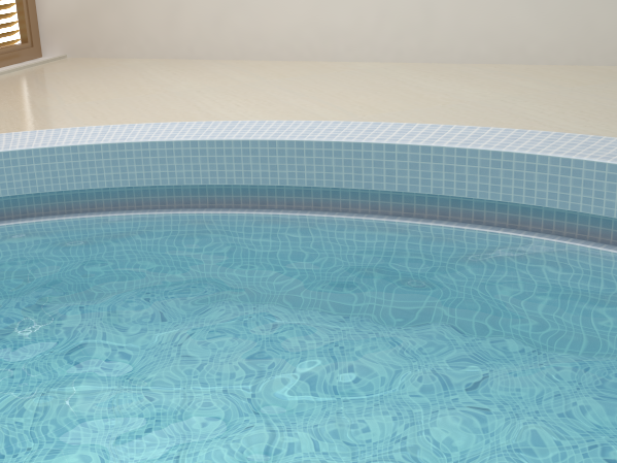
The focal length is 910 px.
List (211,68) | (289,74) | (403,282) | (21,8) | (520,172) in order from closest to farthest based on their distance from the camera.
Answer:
(403,282) < (520,172) < (289,74) < (211,68) < (21,8)

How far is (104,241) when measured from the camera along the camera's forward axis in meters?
3.69

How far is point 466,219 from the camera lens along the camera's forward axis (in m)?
3.79

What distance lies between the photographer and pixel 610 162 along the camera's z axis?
3.32 m

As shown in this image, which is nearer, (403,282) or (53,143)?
(403,282)

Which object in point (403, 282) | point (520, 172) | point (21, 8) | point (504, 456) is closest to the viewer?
point (504, 456)

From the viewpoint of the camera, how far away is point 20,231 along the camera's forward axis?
3.85 metres

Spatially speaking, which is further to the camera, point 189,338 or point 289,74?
point 289,74

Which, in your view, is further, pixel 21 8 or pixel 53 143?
pixel 21 8

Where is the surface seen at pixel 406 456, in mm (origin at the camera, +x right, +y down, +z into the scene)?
(231, 534, 2192)

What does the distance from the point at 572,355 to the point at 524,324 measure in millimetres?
228

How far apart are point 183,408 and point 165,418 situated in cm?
6

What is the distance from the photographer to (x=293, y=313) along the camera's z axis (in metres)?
2.98

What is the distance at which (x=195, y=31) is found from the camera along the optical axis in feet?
21.4

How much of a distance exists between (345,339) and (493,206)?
1204mm

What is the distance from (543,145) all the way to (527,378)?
1.29m

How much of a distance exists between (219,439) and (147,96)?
3377 mm

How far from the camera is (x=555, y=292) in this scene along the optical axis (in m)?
3.08

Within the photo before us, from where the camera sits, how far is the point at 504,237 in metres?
3.59

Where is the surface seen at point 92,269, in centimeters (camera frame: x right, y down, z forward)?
(-82, 14, 340)

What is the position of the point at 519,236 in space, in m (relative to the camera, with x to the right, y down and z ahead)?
(0.81, 0.02, 3.60)

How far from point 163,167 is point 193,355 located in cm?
141

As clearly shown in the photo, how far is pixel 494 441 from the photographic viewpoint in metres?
2.24
